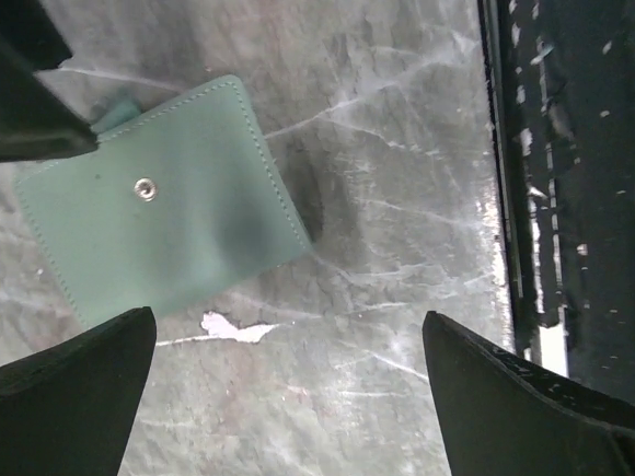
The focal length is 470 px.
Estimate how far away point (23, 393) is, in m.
0.082
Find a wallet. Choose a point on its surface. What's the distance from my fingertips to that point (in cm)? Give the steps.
Where the fingertips would meet: at (287, 321), depth ≈ 14.9 cm
Wallet: at (161, 213), depth ≈ 20.5 cm
Forward = object depth - fingertip depth = 20.5 - 14.9 = 5.6 cm
Right of the fingertips ≈ -5.7 cm
Down from the fingertips ≈ -4.0 cm
Total distance = √(forward² + right² + down²) = √(5.6² + (-5.7)² + (-4.0)²) = 8.9 cm
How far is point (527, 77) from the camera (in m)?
0.182
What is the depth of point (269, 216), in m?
0.201
